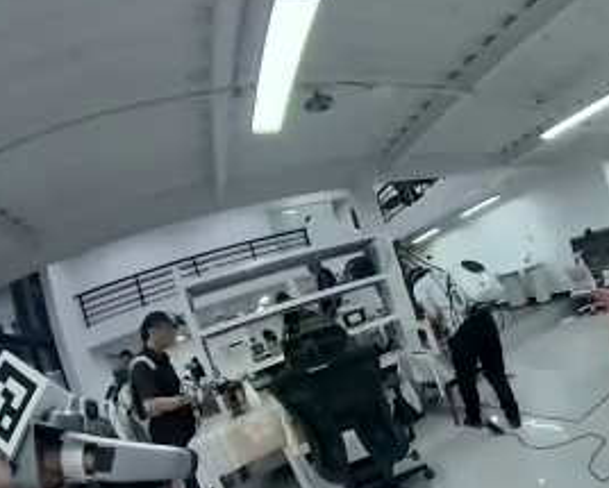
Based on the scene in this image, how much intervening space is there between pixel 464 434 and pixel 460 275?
125.4cm

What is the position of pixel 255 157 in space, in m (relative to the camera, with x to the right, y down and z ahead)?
(-0.511, -0.877, 3.832)

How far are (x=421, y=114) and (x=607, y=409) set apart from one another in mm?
3307

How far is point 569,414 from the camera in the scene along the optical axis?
1654mm

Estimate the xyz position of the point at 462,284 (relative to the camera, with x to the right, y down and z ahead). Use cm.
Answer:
(101.3, 23.7, 209.8)

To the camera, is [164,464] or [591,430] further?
[591,430]

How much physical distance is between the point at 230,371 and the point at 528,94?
426.3 cm

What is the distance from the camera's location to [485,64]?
2557 mm

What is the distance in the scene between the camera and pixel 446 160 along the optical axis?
463.0 centimetres

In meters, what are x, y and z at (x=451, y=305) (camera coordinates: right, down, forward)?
(0.973, 0.392, 2.178)

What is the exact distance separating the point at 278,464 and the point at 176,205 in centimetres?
280.1

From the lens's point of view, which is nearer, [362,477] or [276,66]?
[362,477]

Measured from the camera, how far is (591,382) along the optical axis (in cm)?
193.5

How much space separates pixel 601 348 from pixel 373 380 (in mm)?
2980

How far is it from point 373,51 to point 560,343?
3849mm

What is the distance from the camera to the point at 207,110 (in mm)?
2909

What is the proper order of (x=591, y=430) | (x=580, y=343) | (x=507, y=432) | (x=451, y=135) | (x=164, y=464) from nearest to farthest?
(x=164, y=464) < (x=591, y=430) < (x=507, y=432) < (x=580, y=343) < (x=451, y=135)

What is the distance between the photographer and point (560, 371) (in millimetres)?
2503

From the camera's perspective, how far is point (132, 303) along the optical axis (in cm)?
942.3

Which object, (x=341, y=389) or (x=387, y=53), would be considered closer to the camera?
(x=341, y=389)

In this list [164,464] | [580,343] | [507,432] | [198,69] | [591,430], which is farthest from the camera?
[580,343]

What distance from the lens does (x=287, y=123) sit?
3379mm

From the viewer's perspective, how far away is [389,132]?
154.47 inches
